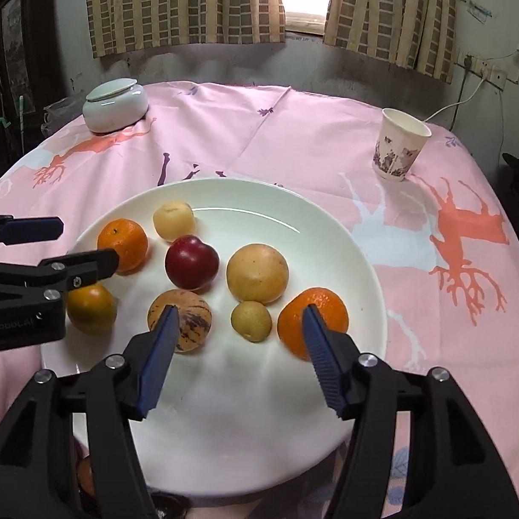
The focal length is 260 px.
A string stretched from the white plate at pixel (330, 238) to the small yellow fruit at pixel (251, 321) would measure 3.9 inches.
Of the two, the lidded pale ceramic jar and the printed paper cup, the farther is the lidded pale ceramic jar.
The width across the small yellow fruit works out to 1.2 inches.
The Euclidean distance from the lidded pale ceramic jar at pixel (115, 104) to the red plum at pixel (192, 261) measures 15.5 inches.
The picture puts the small yellow fruit at a depth of 6.4 inches.
Depth comparison of the white plate and the yellow-orange citrus: the farther is the white plate.
